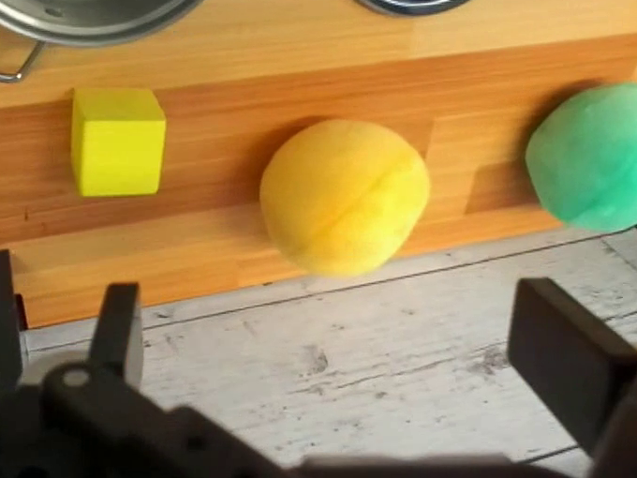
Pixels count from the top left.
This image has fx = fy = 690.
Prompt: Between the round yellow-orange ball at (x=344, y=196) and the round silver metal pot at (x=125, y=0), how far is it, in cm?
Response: around 9.9 cm

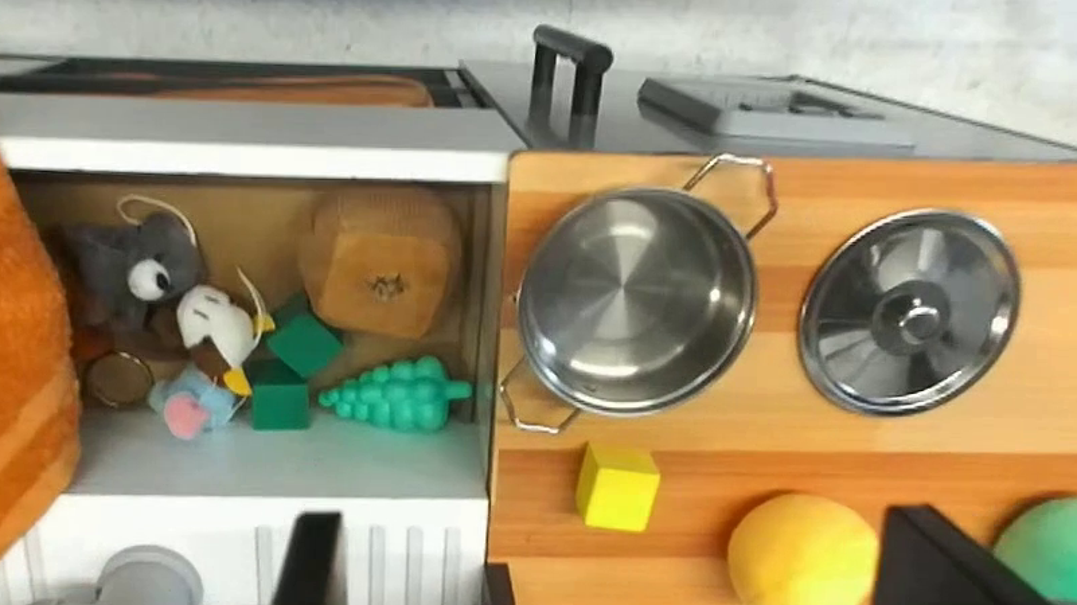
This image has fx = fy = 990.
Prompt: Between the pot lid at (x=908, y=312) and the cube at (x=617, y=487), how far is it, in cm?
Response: around 14.8 cm

